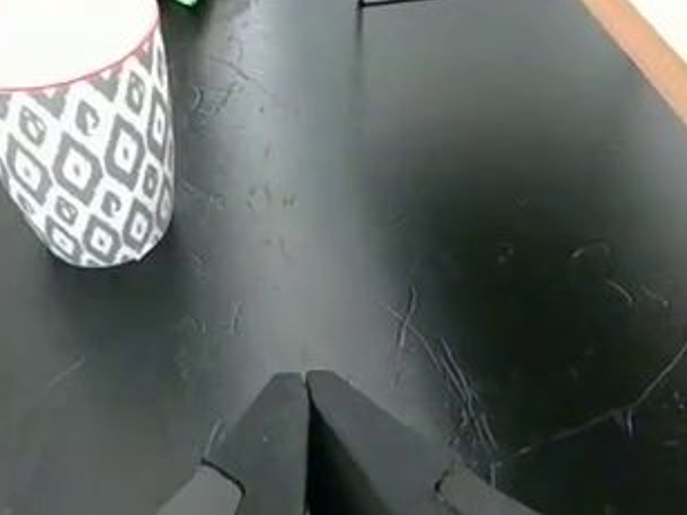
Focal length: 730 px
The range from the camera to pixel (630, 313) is 306mm.
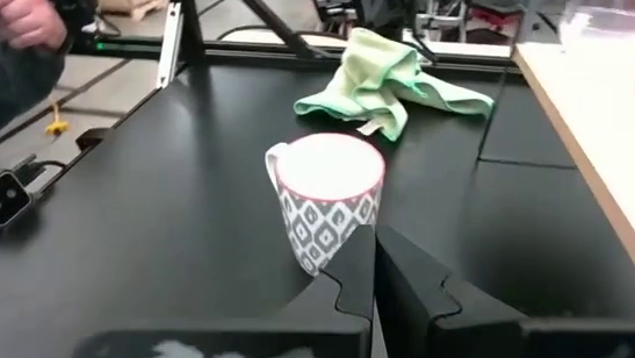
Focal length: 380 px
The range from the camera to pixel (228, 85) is 639mm.
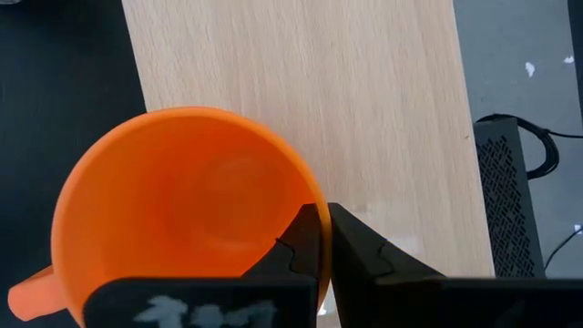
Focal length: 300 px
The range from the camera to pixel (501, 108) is 1050mm.
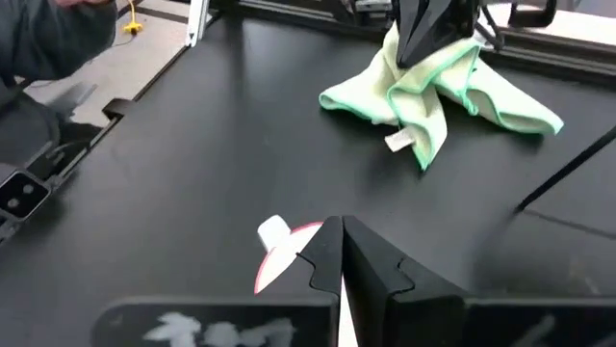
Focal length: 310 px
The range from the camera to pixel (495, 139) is 376mm.
